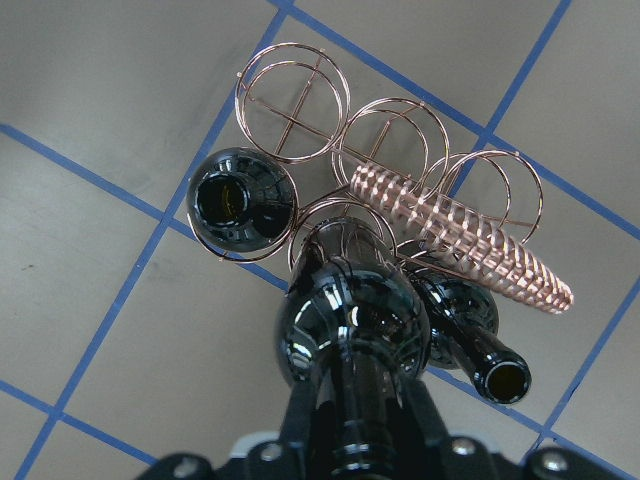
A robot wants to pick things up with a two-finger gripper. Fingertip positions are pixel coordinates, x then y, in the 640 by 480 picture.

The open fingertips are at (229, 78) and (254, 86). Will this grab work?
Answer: Yes

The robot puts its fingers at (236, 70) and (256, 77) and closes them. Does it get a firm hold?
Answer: Yes

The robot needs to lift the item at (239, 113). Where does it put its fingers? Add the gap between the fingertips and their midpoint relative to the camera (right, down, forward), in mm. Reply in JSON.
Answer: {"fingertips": [[225, 86], [254, 90]], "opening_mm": 28, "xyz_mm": [-83, -144, 450]}

